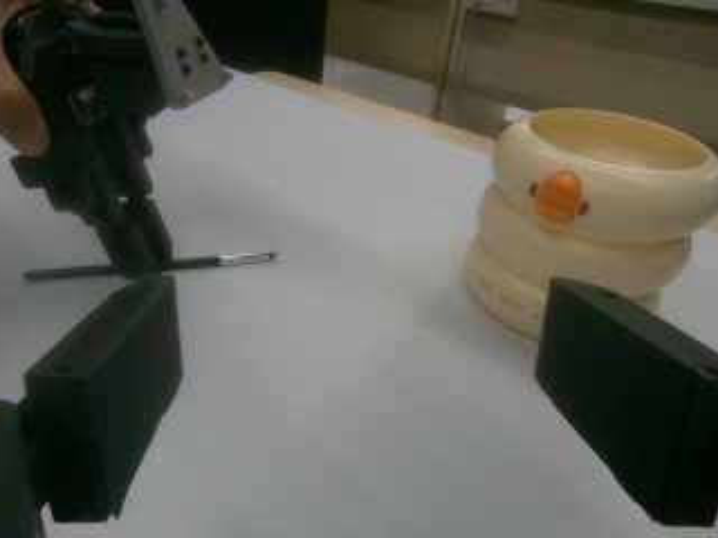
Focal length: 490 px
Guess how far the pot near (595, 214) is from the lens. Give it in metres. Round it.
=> 0.22 metres
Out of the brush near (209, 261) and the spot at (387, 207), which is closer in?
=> the brush near (209, 261)
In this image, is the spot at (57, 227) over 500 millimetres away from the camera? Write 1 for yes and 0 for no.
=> 0
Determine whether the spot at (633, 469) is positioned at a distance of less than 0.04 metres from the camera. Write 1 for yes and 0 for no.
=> 0
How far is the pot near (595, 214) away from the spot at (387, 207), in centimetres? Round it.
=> 18 centimetres
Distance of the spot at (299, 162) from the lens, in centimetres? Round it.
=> 42 centimetres
